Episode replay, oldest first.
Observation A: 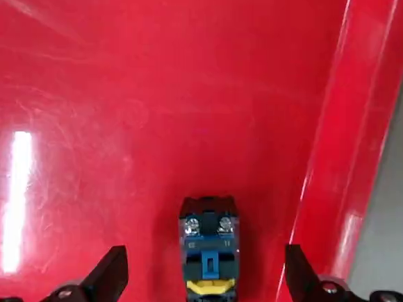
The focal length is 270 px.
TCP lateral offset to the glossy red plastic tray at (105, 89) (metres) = 0.059 to the left
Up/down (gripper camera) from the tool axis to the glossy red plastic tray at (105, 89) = up
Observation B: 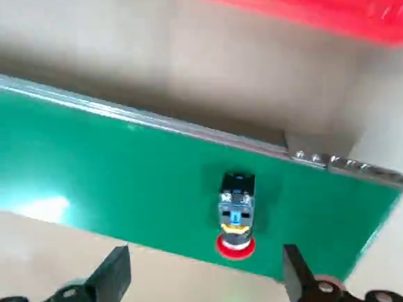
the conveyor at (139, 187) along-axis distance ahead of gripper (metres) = 0.113
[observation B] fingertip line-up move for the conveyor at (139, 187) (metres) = 0.075 to the left, 0.008 up
